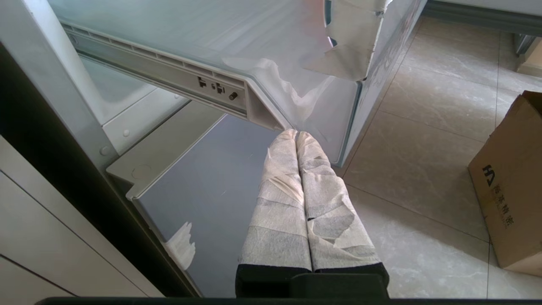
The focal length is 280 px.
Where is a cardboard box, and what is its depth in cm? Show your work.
Location: (507, 187)
Edges: (504, 116), (504, 269)
Apparent span = 269 - 116 = 153 px
True span: about 57.7 cm
Distance = focal length * true span / apparent span = 280 * 57.7 / 153 = 105.6 cm
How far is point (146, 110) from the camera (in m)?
0.331
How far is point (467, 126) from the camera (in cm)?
146.4
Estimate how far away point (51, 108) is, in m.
0.225
